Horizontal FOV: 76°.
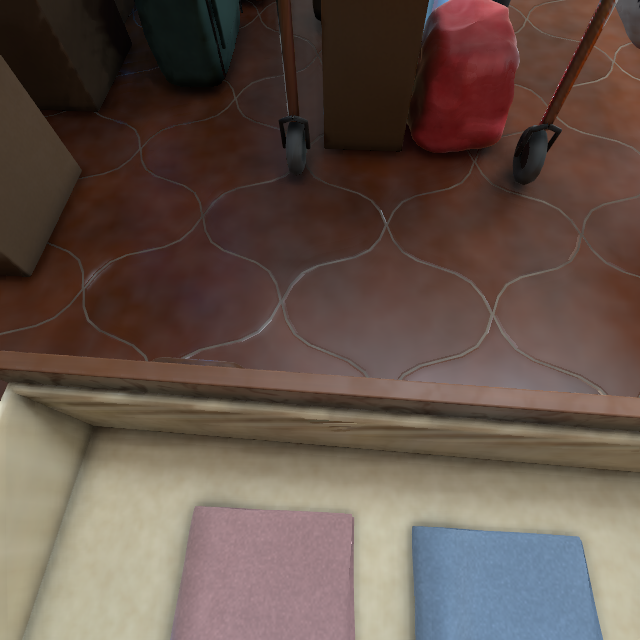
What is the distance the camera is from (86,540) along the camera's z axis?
1.529 feet

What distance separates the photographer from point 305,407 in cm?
37.7

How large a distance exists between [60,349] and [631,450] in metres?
0.806

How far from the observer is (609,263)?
2.444ft

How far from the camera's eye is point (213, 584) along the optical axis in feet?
1.400

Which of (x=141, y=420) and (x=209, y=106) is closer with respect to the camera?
(x=141, y=420)

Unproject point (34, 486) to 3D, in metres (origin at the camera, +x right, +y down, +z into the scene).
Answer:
(-0.301, 0.176, 0.429)

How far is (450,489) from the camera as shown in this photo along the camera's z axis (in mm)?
479

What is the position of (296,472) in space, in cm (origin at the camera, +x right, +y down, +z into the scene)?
(-2.8, 18.5, 49.3)

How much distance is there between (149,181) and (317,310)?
18.96 inches

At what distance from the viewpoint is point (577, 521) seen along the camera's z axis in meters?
0.461

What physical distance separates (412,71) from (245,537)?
30.89 inches

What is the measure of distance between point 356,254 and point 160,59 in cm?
66.4

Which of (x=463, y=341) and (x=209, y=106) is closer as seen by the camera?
(x=463, y=341)

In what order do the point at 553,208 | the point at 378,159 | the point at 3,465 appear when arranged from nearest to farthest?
the point at 3,465, the point at 553,208, the point at 378,159

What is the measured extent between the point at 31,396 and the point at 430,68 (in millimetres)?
826

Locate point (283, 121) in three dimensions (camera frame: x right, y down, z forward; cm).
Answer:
(-6.8, -37.2, 76.1)

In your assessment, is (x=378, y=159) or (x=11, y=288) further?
(x=378, y=159)

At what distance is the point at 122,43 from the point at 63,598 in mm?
1213

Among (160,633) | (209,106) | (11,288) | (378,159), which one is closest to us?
(160,633)

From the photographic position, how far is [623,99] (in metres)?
0.947

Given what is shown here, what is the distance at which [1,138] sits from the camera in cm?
68.2

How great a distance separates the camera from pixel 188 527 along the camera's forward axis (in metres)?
0.469
